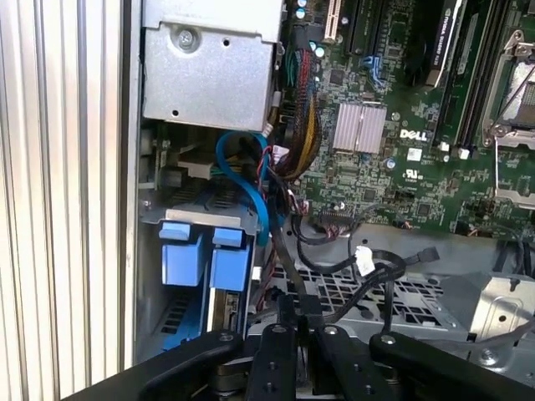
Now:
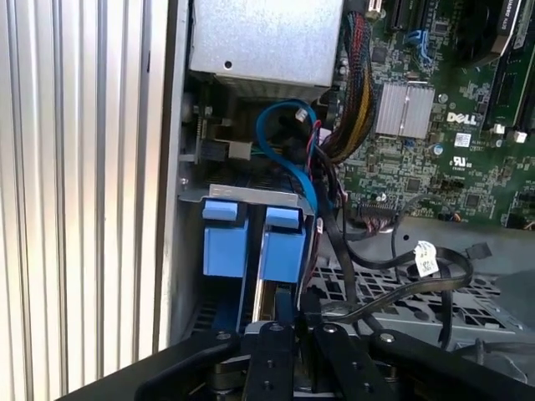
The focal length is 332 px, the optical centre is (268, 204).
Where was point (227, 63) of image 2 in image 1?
[174, 112]
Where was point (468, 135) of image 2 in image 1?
[419, 150]
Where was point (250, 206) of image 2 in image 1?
[203, 226]
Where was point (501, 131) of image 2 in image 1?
[446, 149]
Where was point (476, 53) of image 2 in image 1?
[416, 82]
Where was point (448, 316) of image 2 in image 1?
[388, 314]
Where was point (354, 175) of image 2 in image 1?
[315, 186]
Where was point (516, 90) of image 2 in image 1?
[457, 113]
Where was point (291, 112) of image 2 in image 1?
[248, 135]
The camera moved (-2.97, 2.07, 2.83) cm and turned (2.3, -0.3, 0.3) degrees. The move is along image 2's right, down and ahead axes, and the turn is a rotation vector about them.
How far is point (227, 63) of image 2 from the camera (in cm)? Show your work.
In image 1: (174, 112)
Lens distortion: small
With the camera's turn undone = (174, 112) rotated by (-2.3, 0.3, -0.3) degrees = (176, 127)
Shift in y = 127 − 63 = 64 px
Pixels from centre = 127 − 204 = -77 px
Depth = (focal length × move down − pixels from centre × move ahead) / shift = (332 × 2.07 − (-77) × 2.83) / 64 = (687.24 − (-217.91)) / 64 = 905.15 / 64 = 14.1 cm
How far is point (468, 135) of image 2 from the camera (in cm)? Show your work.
In image 1: (419, 150)
Lens distortion: small
With the camera's turn undone = (419, 150) rotated by (-2.3, 0.3, -0.3) degrees = (420, 163)
Shift in x = 420 − 468 = -48 px
Pixels from centre = 420 − 268 = 152 px
Depth = (focal length × move right − pixels from centre × move ahead) / shift = (332 × (-2.97) − 152 × 2.83) / (-48) = (-986.04 − 430.16) / (-48) = -1416.2 / (-48) = 29.5 cm
